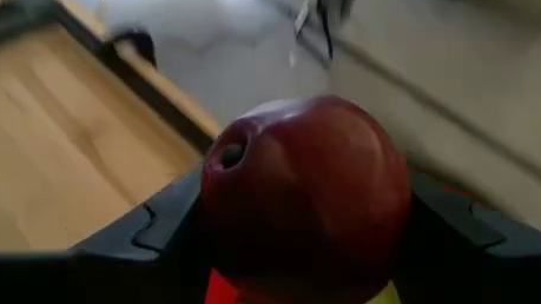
Depth to the dark-red toy plum at (304, 199), please.
A. 19.5 centimetres
B. 7.1 centimetres
C. 32.3 centimetres
D. 11.7 centimetres
B.

